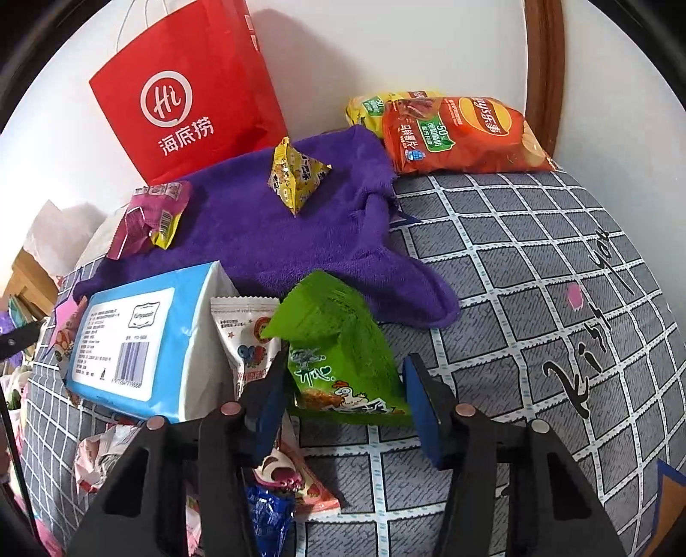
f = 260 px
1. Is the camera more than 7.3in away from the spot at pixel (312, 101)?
Yep
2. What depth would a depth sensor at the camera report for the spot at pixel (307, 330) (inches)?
3.6in
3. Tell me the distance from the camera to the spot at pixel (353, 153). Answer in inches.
9.4in
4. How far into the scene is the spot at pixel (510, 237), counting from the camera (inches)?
6.9in
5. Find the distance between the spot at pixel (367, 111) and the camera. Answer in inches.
10.5in
